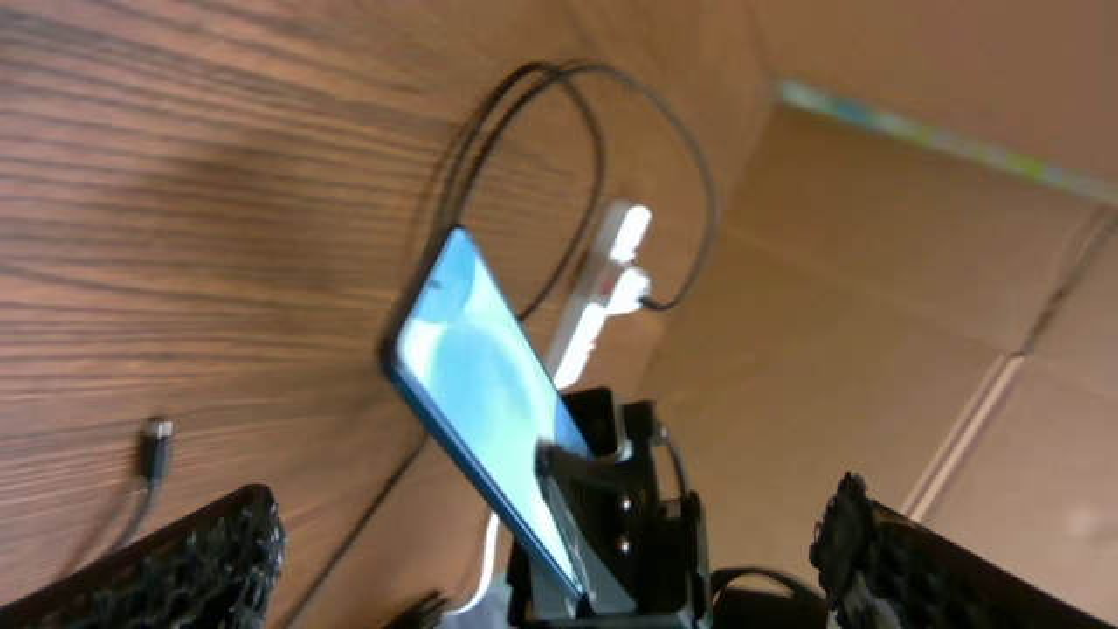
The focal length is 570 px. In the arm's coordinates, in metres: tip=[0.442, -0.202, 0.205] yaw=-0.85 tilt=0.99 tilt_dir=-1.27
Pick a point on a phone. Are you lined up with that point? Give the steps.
Phone: at (476, 378)
Going straight down, the gripper lands at: (23, 133)
Error right in the image ≈ 0.049 m
Error up in the image ≈ -0.070 m
Image right, in the arm's axes = (cos(yaw), sin(yaw)) = (cos(-0.85), sin(-0.85)) = (0.660, -0.751)
Image up, in the arm's axes = (-sin(yaw), cos(yaw)) = (0.751, 0.660)
Move = error right × image right + error up × image up = 0.049 × (0.660, -0.751) + (-0.070) × (0.751, 0.660) = (-0.020, -0.083) m
Target = tip + move = (0.442, -0.202) + (-0.020, -0.083) = (0.422, -0.285) m
Length of the move = √((-0.020)² + (-0.083)²) = 0.085 m
Lined up (within 0.02 m)? 0.085 ≥ 0.02, so no
